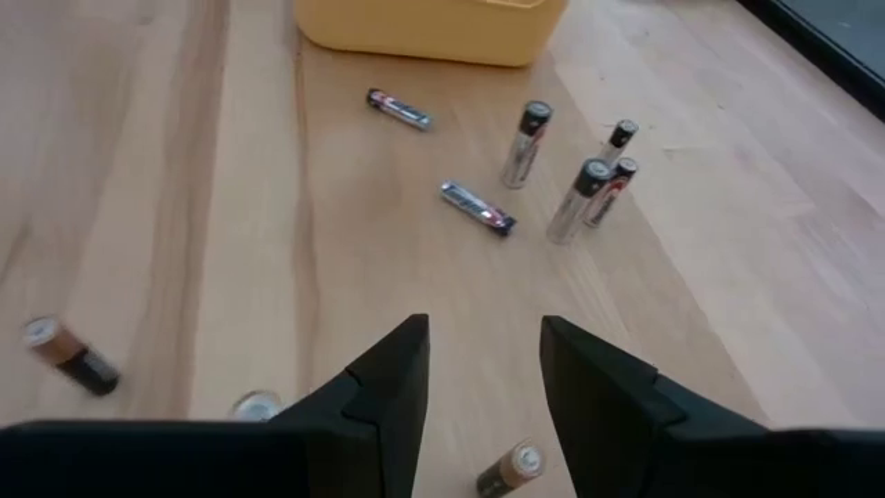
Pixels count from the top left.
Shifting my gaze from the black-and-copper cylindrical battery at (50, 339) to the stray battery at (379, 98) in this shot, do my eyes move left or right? right
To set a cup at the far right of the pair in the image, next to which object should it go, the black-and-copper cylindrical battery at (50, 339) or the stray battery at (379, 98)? the stray battery
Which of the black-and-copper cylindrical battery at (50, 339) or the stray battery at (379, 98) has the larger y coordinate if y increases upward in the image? the stray battery
